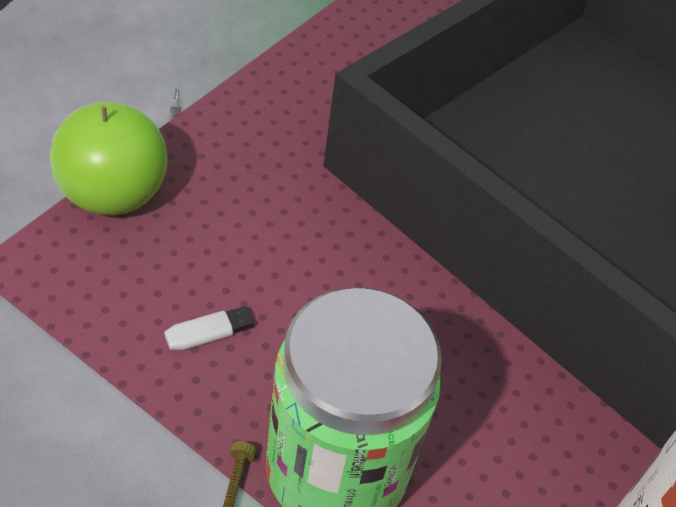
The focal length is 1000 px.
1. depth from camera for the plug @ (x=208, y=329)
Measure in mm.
approximately 522 mm
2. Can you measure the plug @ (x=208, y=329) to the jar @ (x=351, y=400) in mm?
approximately 154 mm
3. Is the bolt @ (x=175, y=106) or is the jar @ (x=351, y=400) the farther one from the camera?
the bolt
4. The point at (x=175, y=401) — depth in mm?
approximately 502 mm
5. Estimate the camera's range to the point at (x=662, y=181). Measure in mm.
approximately 630 mm
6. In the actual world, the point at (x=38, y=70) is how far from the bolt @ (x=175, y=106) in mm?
approximately 96 mm
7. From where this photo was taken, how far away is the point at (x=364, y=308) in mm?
approximately 415 mm
